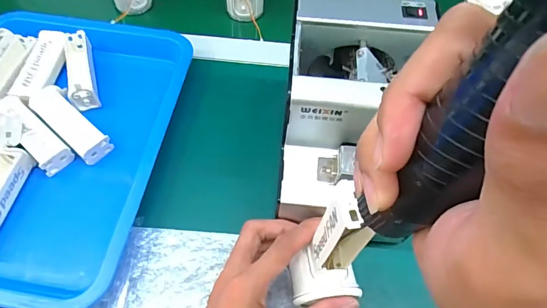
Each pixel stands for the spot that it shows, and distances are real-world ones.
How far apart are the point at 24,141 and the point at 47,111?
4.3 centimetres

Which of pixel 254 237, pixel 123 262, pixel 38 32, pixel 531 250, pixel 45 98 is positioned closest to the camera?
pixel 531 250

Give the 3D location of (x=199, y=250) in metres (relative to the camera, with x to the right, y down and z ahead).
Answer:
(-0.072, 0.093, 0.367)

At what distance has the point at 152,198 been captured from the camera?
396 millimetres

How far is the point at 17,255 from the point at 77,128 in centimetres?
13.5

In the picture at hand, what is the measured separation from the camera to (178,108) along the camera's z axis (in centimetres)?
43.8

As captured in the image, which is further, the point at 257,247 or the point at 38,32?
the point at 38,32

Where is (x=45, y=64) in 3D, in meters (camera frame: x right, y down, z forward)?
(-0.274, -0.108, 0.452)

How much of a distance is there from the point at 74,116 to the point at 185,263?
7.91 inches

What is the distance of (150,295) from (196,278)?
0.043m

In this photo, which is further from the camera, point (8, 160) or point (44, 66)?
point (44, 66)

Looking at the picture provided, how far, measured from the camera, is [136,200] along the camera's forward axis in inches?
14.05

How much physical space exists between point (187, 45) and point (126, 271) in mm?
268

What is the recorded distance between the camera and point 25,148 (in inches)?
15.30

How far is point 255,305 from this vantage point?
27.8 centimetres

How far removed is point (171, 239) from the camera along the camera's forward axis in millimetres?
372

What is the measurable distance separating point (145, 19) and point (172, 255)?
127.5 centimetres

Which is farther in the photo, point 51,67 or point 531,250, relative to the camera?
point 51,67

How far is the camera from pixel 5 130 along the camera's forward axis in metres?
0.372

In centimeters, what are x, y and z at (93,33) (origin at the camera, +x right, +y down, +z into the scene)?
(-22.9, -15.3, 48.0)

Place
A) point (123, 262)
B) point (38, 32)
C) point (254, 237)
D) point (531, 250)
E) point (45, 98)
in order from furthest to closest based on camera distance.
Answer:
point (38, 32)
point (45, 98)
point (123, 262)
point (254, 237)
point (531, 250)

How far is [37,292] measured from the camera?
319 millimetres

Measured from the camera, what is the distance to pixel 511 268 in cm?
9.5
